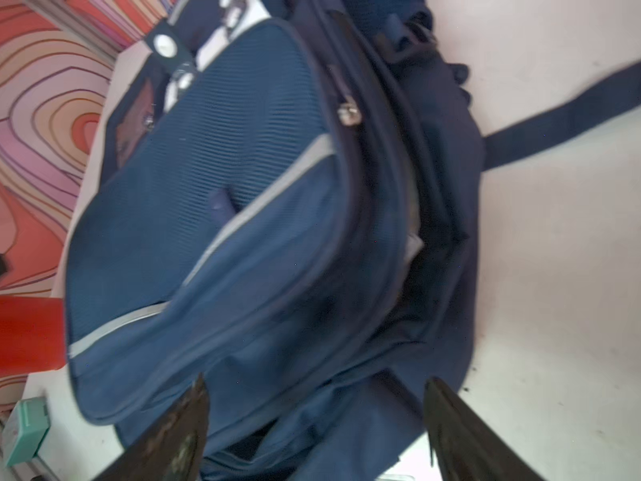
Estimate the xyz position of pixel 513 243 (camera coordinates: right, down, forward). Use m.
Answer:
(0.126, 0.002, 0.174)

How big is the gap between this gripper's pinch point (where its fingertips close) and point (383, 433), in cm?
8.7

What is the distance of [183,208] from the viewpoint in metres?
0.167

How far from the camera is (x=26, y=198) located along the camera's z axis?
524 mm

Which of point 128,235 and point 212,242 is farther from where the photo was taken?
point 128,235

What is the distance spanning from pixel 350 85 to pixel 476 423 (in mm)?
134

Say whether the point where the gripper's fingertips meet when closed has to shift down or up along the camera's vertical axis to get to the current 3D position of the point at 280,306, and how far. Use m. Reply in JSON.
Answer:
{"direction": "up", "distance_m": 0.024}

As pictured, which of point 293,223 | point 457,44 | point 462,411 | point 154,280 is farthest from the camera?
point 457,44

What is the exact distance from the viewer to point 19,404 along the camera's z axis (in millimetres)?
410

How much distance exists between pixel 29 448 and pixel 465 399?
0.595 m

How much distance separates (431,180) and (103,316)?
23.5 cm

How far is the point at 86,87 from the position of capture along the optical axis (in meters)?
0.604

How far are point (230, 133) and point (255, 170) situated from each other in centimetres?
3.6

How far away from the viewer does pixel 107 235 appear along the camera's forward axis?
0.683 ft

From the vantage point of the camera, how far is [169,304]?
145 mm

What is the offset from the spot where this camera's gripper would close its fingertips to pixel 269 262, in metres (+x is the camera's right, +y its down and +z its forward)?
(-0.024, -0.041, 0.025)

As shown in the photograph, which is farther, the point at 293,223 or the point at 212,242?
the point at 212,242

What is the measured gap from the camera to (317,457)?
15.8 centimetres

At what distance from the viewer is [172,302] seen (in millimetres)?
144

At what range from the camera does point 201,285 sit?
134 mm

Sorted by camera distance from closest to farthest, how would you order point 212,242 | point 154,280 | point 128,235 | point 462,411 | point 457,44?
point 462,411, point 212,242, point 154,280, point 128,235, point 457,44

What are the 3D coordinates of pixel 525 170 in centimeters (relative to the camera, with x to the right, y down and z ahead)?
(13.8, -4.4, 18.0)

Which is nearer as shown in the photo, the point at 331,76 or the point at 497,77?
the point at 331,76

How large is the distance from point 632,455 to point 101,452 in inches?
19.13

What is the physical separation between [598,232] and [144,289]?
27.8 cm

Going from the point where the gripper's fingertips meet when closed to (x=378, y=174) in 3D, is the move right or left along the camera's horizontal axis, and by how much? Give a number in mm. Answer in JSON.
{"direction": "right", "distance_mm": 25}

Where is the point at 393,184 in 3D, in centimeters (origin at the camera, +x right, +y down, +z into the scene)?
(3.2, -2.3, 11.9)
